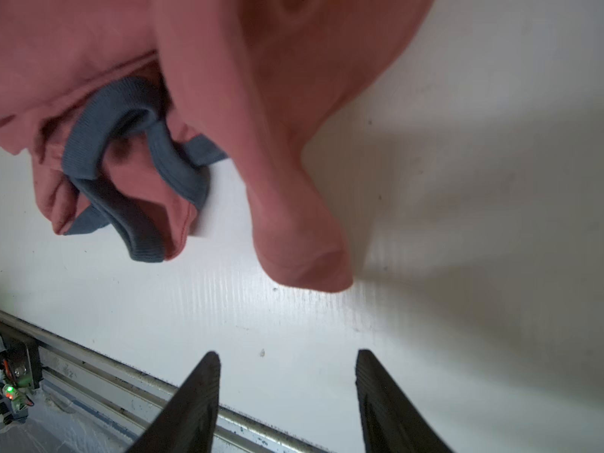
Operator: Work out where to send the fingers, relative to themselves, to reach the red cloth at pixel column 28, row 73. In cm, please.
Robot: 11.9 to the left, then 9.2 up, then 7.5 forward
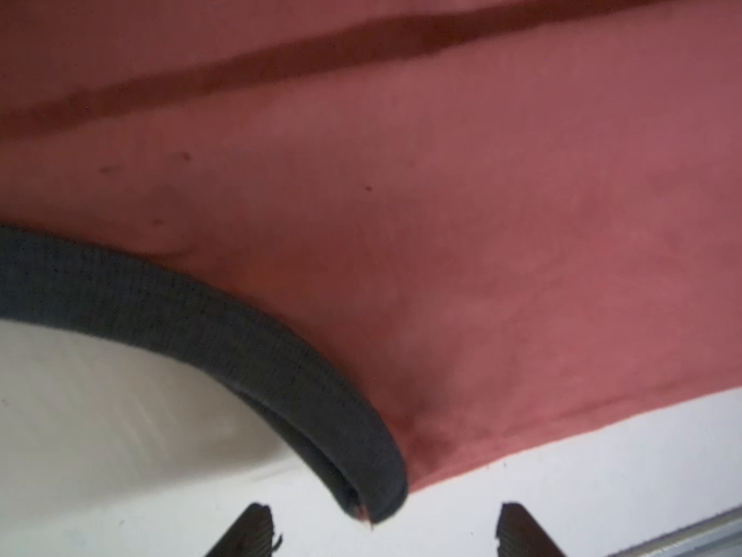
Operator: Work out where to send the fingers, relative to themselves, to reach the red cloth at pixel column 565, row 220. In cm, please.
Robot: 4.8 to the right, then 6.7 up, then 3.2 forward
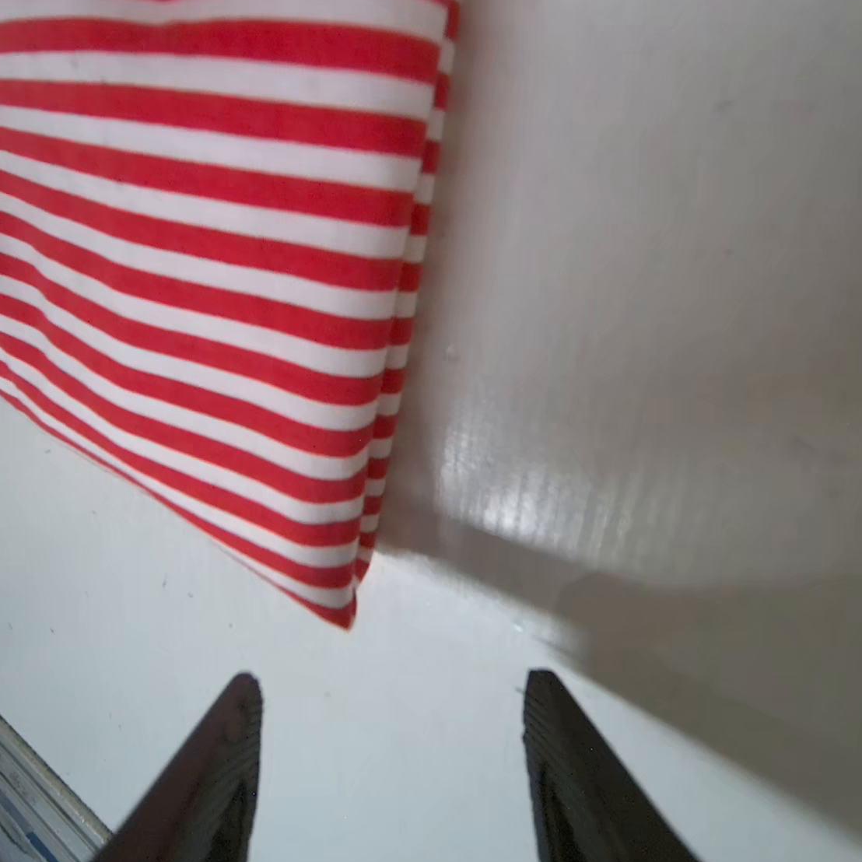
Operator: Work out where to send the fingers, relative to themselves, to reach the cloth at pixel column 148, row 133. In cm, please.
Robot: 3.8 to the left, then 8.6 up, then 3.4 forward
